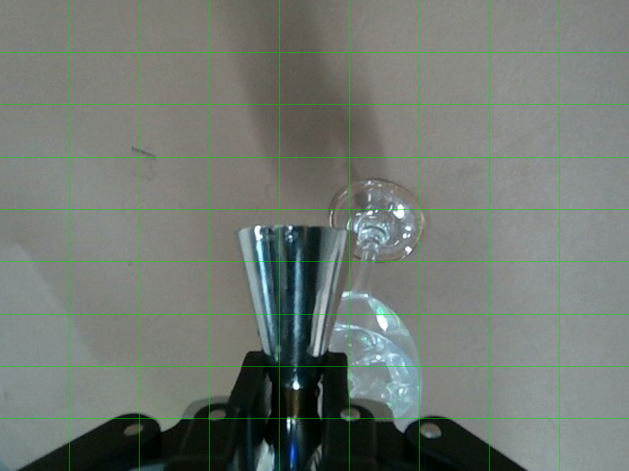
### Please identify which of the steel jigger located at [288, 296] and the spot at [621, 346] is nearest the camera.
the steel jigger located at [288, 296]

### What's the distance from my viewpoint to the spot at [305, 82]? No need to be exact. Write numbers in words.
twelve inches

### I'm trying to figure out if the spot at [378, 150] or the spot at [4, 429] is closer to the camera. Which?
the spot at [378, 150]

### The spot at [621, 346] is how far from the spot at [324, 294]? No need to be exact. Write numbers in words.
twelve inches

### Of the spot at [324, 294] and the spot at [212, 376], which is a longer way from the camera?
the spot at [212, 376]

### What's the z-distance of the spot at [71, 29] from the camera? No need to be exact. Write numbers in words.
twelve inches

